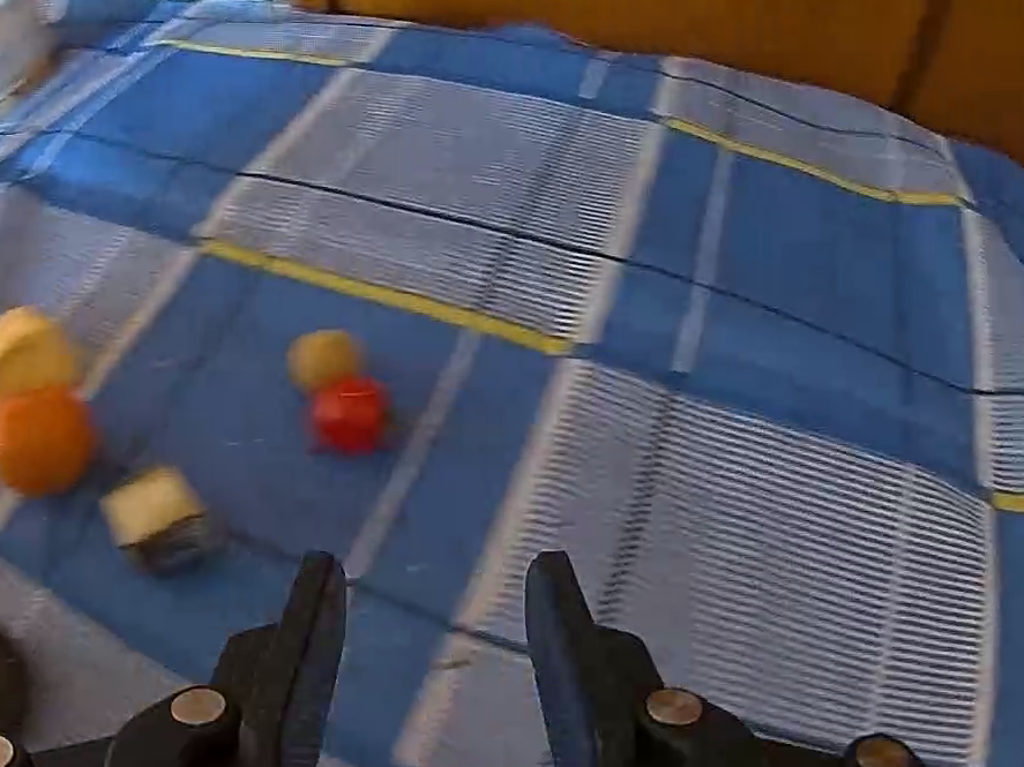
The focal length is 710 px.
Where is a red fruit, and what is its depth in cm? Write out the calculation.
Location: (349, 412)
Edges: (311, 415), (388, 415)
Size in the image = 388 − 311 = 77 px
Actual size ≈ 2.5 cm
Distance = focal length × actual size / size in the image = 710 × 2.5 / 77 = 23.1 cm
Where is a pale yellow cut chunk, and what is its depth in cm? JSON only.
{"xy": [22, 354], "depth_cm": 24.4}
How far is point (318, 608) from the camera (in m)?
0.10
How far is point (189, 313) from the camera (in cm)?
27.9
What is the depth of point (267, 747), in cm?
7.0
